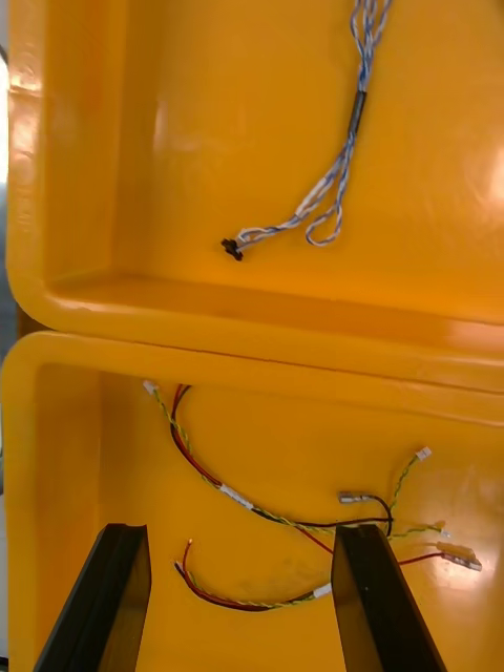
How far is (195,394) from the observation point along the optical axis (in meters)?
0.248

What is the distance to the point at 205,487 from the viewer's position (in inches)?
10.31

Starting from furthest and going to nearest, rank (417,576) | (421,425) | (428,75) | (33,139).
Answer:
1. (417,576)
2. (421,425)
3. (428,75)
4. (33,139)

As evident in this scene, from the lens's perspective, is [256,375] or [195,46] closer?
[256,375]

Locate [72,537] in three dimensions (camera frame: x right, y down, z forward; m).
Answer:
(-0.102, 0.121, 0.247)

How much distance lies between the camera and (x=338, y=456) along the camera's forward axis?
250mm

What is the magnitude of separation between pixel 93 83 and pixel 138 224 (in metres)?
0.068

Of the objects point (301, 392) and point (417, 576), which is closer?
point (301, 392)

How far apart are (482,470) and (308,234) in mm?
174

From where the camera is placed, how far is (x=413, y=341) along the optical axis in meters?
0.175

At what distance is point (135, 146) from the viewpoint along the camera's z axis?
220 millimetres

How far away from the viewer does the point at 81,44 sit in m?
0.176

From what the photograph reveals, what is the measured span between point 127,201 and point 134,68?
0.066 m

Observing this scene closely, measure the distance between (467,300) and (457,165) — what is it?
70 millimetres

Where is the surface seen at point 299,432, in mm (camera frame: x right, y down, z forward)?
(34, 58, 248)

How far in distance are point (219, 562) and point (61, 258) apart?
216 mm

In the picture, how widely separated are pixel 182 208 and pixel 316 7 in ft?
0.378

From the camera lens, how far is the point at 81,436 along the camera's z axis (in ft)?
0.788

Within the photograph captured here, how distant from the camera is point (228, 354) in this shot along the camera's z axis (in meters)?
0.176

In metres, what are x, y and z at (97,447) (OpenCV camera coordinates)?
(-0.092, 0.071, 0.262)

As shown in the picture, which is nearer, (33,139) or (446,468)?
(33,139)

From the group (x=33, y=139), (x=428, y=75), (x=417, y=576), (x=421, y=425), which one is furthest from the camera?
(x=417, y=576)

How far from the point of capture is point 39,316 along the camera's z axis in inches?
6.97
